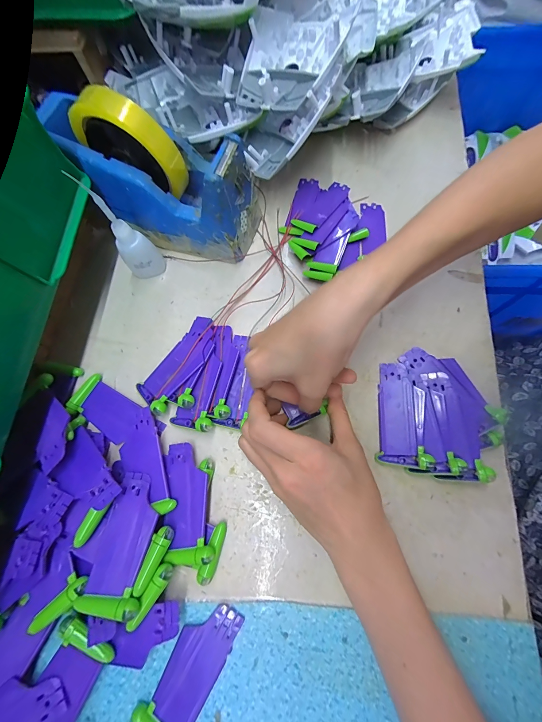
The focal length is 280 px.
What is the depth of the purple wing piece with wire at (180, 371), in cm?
27.2
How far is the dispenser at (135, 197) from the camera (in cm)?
27.3
